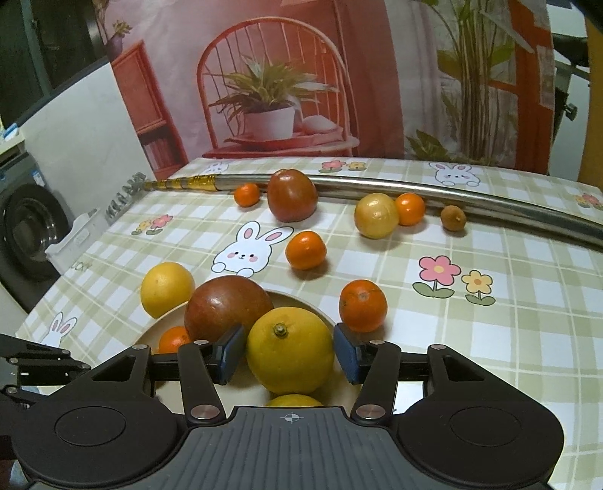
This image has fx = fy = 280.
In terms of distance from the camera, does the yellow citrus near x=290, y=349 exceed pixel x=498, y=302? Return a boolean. false
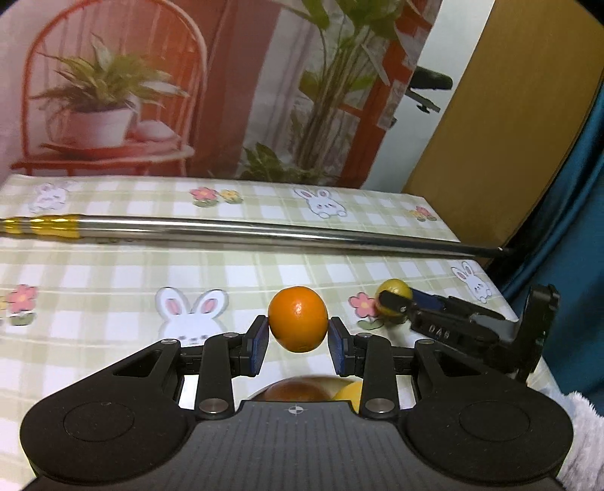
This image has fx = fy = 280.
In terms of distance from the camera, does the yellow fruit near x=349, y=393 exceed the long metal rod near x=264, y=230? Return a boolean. false
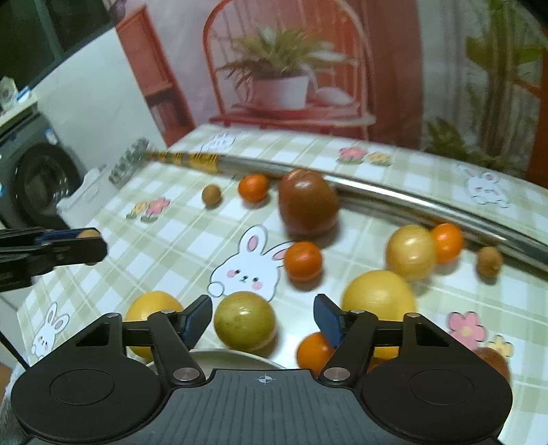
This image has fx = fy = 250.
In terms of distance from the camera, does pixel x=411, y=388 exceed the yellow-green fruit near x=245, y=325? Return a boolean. false
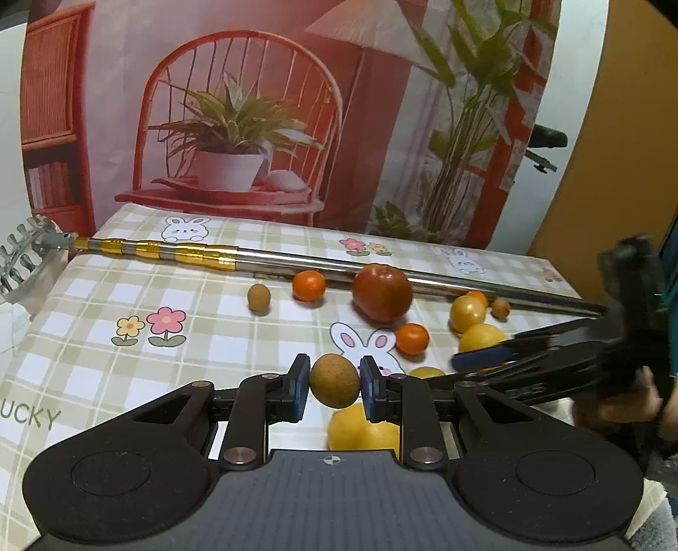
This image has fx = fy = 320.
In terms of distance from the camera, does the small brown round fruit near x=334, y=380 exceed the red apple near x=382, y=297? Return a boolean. false
